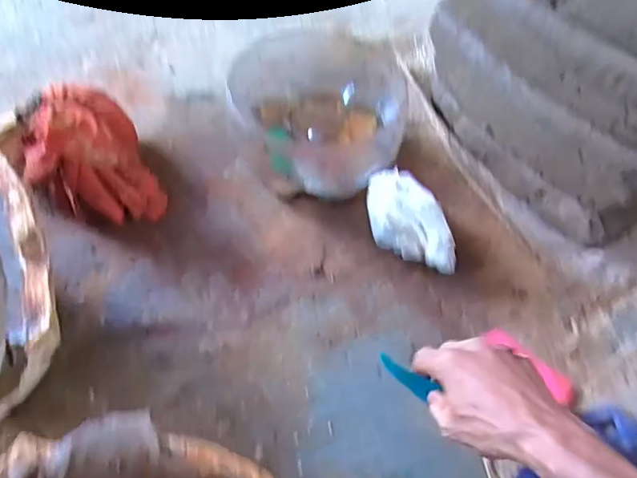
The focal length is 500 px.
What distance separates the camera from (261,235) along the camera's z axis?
0.669 metres

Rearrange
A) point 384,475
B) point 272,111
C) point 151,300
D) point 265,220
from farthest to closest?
1. point 272,111
2. point 265,220
3. point 151,300
4. point 384,475

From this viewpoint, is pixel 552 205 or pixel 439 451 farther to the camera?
pixel 552 205

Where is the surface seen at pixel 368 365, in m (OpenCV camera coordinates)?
(0.057, 0.144, 0.574)

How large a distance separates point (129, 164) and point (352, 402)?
0.398 metres

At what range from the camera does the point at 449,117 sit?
807mm

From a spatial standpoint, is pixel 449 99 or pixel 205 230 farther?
pixel 449 99

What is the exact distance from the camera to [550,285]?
0.654 metres

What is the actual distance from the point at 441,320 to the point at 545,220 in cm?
22.9

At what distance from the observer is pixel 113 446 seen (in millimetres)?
350

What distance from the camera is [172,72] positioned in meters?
0.854

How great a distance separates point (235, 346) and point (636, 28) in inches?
20.94

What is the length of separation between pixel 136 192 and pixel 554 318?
550 mm

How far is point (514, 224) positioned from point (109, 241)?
0.551m

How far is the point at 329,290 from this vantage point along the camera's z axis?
63.1 cm

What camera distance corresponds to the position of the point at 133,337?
58.2cm

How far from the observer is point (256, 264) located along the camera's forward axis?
25.40 inches

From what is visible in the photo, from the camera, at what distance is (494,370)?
0.417 m

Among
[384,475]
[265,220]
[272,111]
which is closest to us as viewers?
[384,475]

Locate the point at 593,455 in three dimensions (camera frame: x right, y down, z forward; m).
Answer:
(0.186, 0.146, 0.340)

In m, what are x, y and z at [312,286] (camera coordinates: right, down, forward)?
(-0.008, 0.060, 0.633)

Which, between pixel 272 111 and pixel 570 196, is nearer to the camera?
pixel 570 196

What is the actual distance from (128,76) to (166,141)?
0.170 meters
